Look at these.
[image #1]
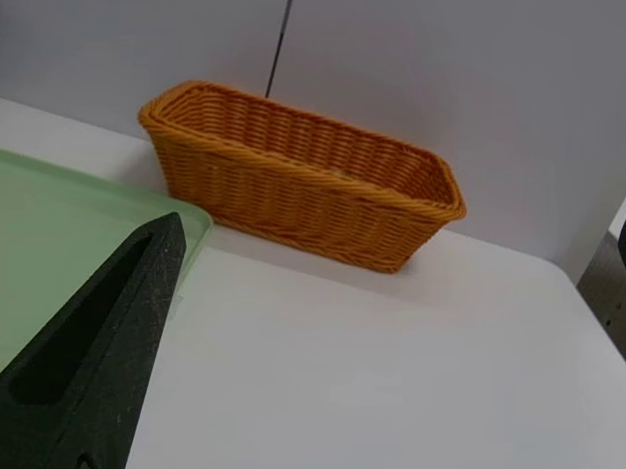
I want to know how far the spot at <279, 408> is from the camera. About 0.339 meters from the camera.
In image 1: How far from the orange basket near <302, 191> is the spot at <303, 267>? roughly 0.068 meters
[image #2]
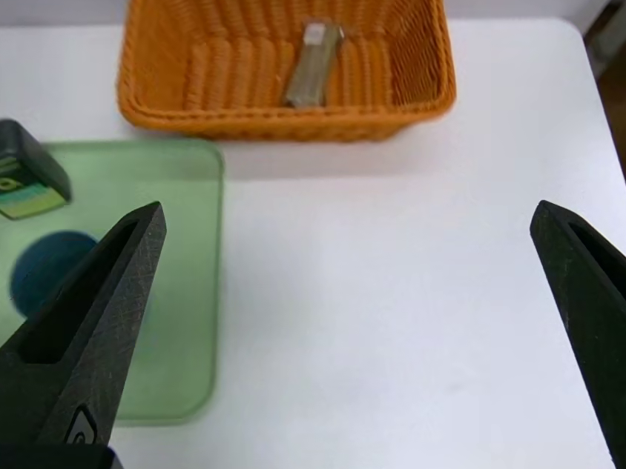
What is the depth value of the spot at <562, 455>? Approximately 0.393 meters.
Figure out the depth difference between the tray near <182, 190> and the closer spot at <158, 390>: Close to 0.071 meters.
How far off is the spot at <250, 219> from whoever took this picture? 0.469 meters.
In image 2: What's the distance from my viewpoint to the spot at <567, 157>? Its depth is about 0.503 meters.
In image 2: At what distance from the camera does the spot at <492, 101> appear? 0.529 meters.
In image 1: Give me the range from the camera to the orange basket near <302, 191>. It's roughly 0.487 meters from the lens.
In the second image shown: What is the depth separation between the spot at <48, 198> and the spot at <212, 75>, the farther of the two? 0.080 meters, approximately.
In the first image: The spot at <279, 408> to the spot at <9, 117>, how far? My estimate is 0.462 meters.
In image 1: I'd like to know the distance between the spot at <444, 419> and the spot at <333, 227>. Roughly 0.204 meters in a straight line.
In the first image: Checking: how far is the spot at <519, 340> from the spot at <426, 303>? I'd say 0.088 meters.
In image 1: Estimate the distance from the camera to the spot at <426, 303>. 0.508 meters from the camera.
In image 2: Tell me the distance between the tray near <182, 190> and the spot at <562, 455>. Around 0.411 meters.
